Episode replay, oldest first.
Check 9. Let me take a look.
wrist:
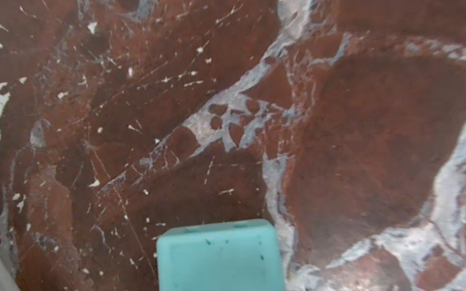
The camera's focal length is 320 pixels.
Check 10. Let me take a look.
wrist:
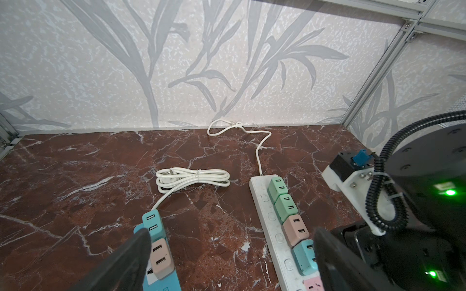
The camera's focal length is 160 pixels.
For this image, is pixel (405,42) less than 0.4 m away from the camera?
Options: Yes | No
No
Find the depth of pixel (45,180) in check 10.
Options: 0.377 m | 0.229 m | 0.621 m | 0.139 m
0.377 m
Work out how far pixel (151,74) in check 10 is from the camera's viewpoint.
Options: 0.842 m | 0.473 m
0.473 m
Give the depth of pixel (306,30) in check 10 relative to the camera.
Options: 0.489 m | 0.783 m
0.489 m
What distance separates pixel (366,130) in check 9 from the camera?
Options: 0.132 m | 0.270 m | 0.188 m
0.132 m
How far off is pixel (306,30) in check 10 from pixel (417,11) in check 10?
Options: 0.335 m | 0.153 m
0.335 m
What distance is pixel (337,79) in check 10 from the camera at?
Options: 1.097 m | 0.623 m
0.623 m
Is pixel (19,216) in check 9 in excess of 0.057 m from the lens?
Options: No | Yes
Yes
